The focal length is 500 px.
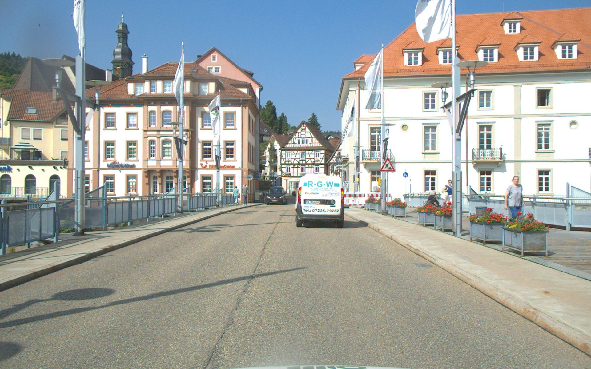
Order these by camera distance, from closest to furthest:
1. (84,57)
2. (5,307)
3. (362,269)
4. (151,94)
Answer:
1. (5,307)
2. (362,269)
3. (84,57)
4. (151,94)

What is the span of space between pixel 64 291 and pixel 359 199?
30.7m

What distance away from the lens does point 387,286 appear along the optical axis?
766 centimetres

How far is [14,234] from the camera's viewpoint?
10.7 metres

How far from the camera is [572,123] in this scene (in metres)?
40.4

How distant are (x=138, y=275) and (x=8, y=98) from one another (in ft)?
234

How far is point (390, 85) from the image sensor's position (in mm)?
42696

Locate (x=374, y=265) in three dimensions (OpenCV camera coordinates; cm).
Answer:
(142, 154, 952)

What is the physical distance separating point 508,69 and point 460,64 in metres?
31.3

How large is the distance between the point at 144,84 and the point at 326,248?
46966 mm

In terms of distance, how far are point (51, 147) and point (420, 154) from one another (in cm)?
4958

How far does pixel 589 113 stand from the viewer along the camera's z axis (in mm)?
39881

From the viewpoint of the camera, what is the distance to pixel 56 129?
65982 mm

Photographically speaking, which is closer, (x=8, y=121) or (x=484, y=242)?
(x=484, y=242)

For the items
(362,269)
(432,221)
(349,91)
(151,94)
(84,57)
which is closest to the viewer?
(362,269)

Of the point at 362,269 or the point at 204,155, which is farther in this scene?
the point at 204,155

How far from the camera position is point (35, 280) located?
8.02m

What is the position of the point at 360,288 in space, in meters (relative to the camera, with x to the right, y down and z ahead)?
(0.90, 1.52, 7.41)

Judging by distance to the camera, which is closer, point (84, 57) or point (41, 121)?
point (84, 57)

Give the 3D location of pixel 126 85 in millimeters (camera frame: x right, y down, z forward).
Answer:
(-19772, -10457, 56497)

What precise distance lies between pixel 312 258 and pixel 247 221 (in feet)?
38.0

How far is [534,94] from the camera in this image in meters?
40.7

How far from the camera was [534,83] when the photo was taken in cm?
4069
